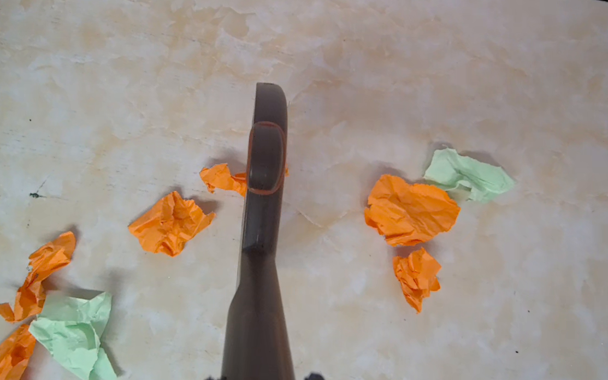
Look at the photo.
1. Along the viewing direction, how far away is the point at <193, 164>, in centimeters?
32.2cm
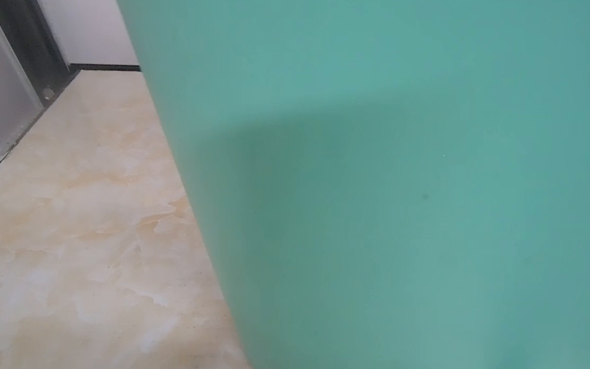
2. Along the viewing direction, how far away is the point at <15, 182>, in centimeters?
28.4cm
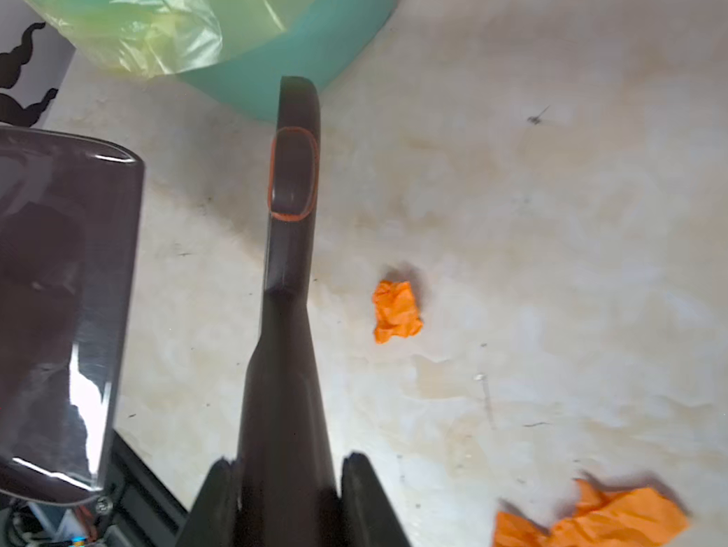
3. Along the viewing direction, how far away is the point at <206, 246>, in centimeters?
44.6cm
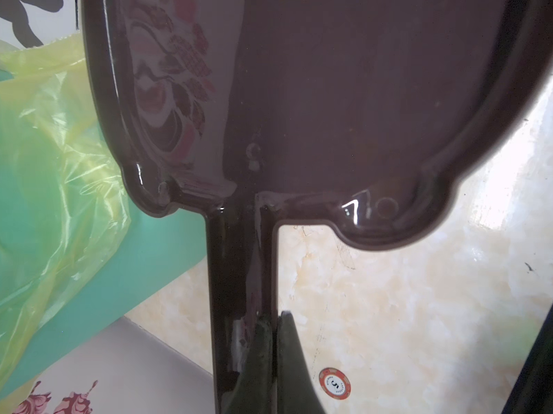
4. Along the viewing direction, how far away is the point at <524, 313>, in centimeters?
22.3cm
